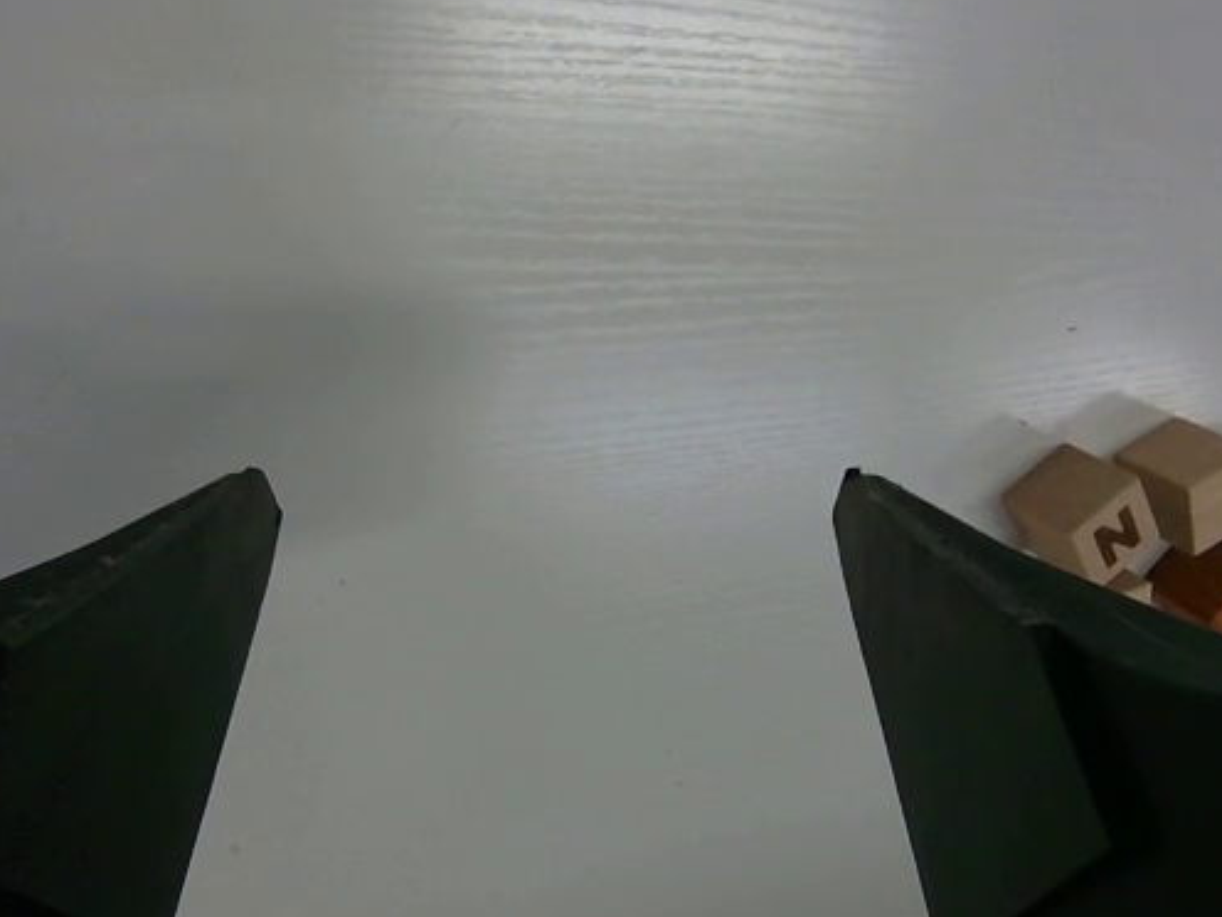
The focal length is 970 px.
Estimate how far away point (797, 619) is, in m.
0.31
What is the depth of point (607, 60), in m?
0.23
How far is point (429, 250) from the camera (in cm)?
23.0
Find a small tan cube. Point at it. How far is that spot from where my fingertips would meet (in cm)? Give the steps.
Where the fingertips would meet: pixel (549, 496), depth ≈ 14.9 cm
Small tan cube: pixel (1080, 511), depth ≈ 30.1 cm
Forward = object depth - fingertip depth = 30.1 - 14.9 = 15.2 cm
Right of the fingertips ≈ 16.0 cm
Down from the fingertips ≈ 2.4 cm
Distance = √(forward² + right² + down²) = √(15.2² + 16.0² + 2.4²) = 22.2 cm
